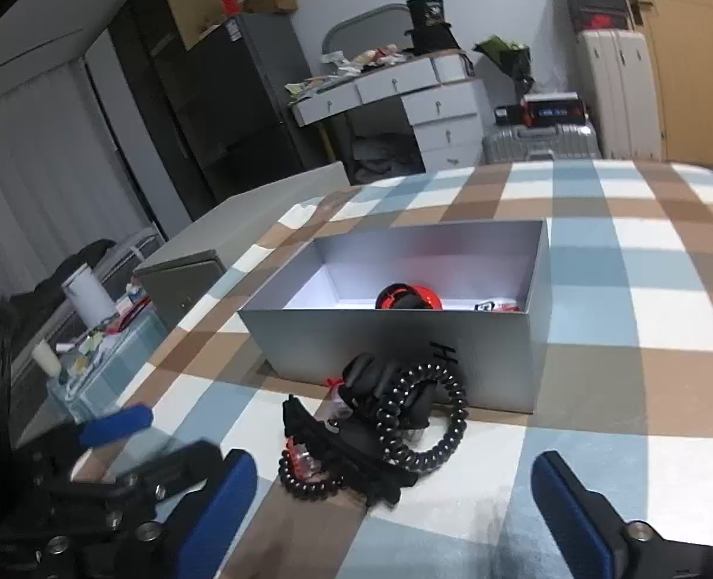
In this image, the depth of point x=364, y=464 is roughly 15.2 cm.
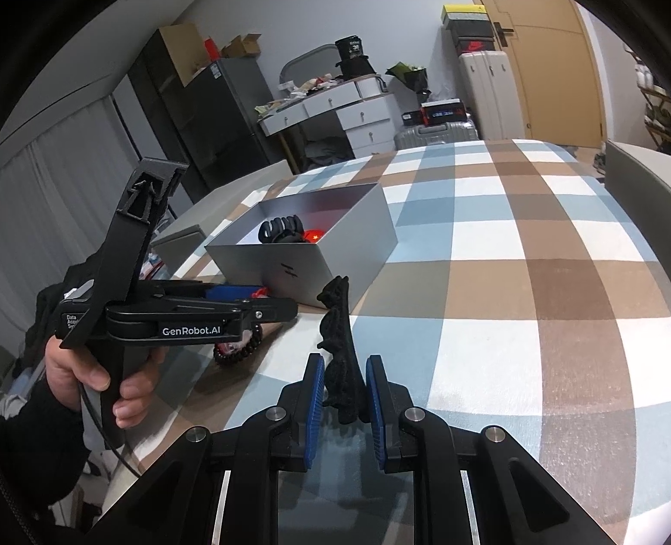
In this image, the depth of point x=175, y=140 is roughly 213.2 cm.
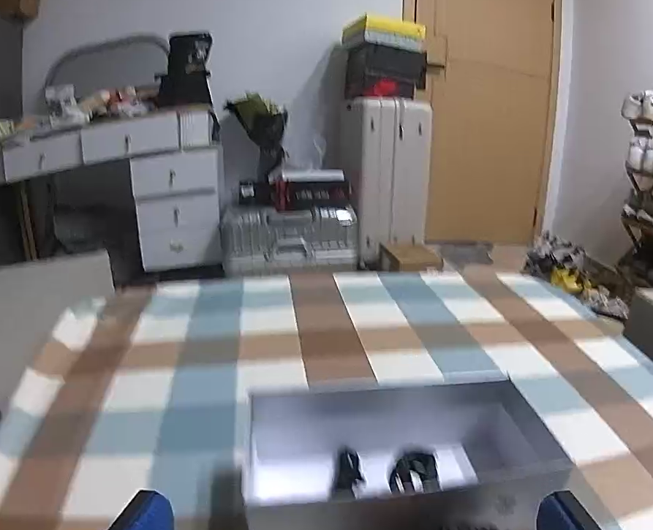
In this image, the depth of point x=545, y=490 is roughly 20.2 cm.
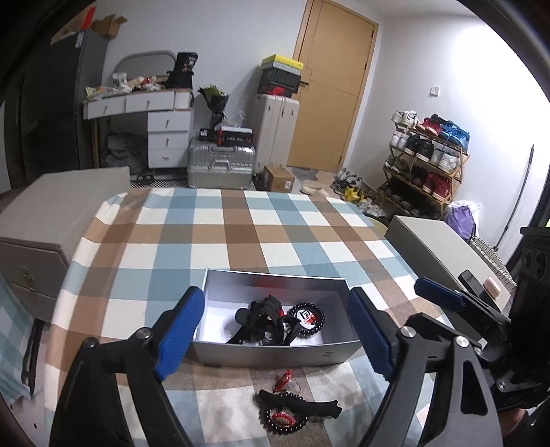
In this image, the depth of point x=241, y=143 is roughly 134.7 cm.
